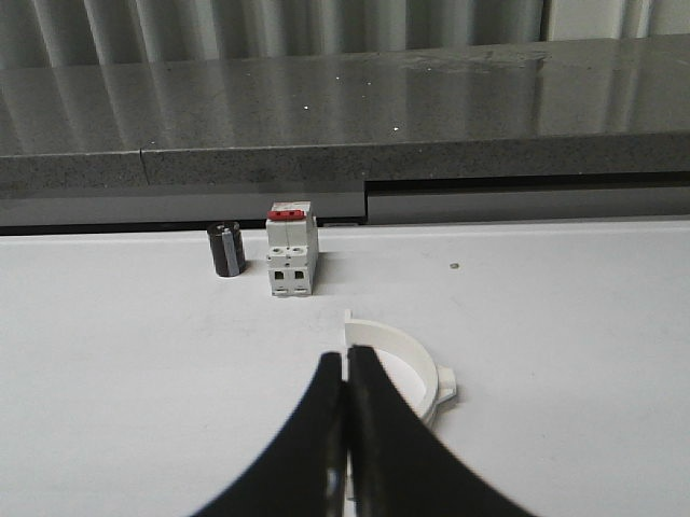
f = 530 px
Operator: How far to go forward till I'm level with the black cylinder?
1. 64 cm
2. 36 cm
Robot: 2
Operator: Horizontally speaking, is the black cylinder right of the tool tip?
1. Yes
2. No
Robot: 2
